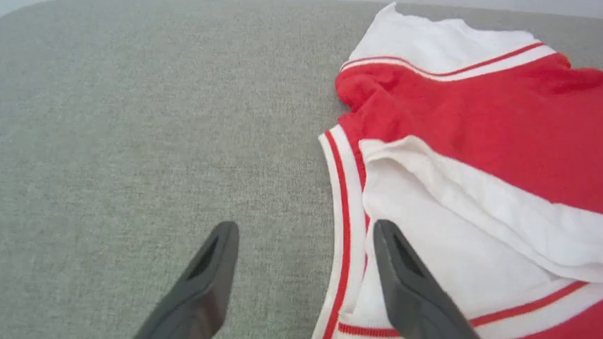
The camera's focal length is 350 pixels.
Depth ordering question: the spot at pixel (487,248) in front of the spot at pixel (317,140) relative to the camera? Yep.
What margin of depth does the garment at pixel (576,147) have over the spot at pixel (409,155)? About 4.0 cm.
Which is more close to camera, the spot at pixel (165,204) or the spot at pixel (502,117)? The spot at pixel (165,204) is closer to the camera.
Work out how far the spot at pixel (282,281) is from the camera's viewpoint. I'd estimate 16.0 cm.
